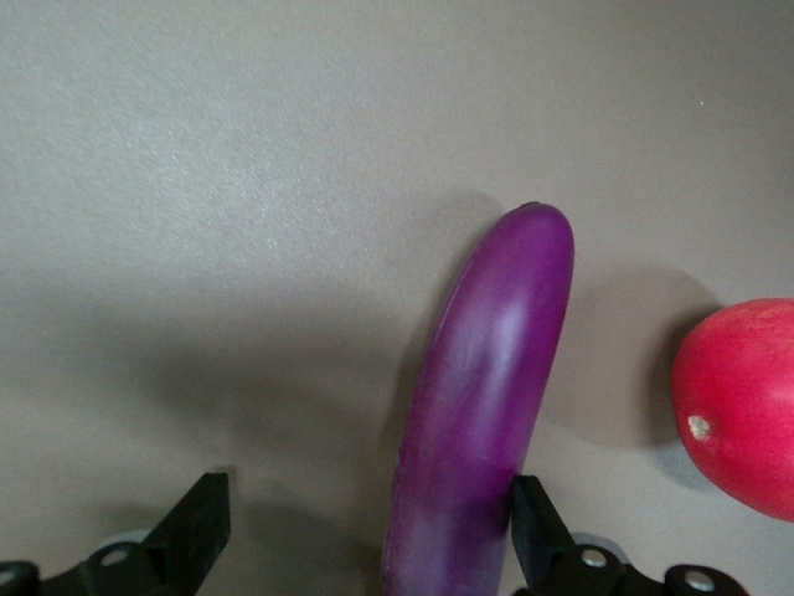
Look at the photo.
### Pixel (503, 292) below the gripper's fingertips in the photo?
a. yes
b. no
b.

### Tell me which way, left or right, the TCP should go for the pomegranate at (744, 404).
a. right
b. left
a.

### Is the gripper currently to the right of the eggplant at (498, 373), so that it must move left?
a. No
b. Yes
a.

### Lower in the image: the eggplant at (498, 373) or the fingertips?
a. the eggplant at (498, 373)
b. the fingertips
b.

